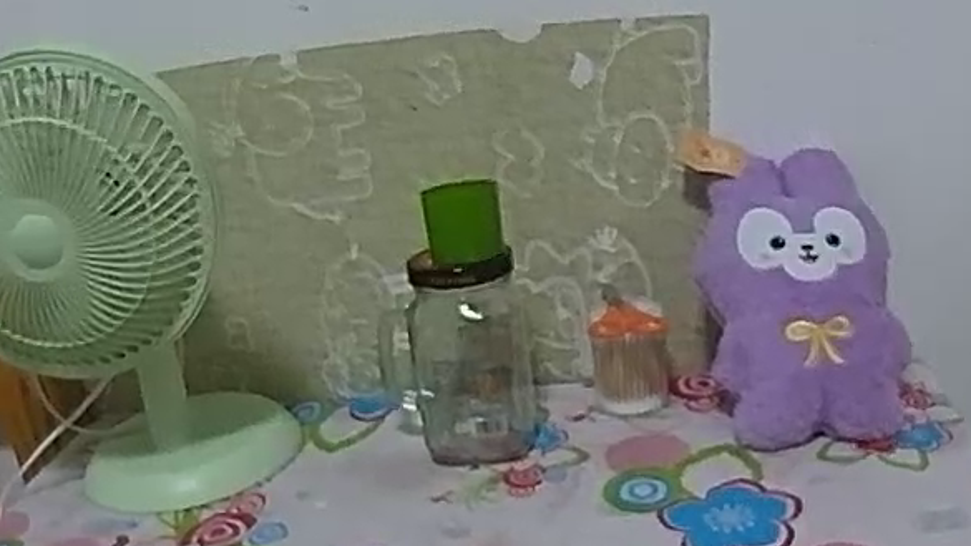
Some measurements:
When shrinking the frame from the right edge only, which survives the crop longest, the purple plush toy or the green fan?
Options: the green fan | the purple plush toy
the green fan

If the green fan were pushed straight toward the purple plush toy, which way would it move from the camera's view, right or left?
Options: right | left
right

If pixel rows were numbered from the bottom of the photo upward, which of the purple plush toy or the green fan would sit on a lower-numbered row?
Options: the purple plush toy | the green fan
the purple plush toy

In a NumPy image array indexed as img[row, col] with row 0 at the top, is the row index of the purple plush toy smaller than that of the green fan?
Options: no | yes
no

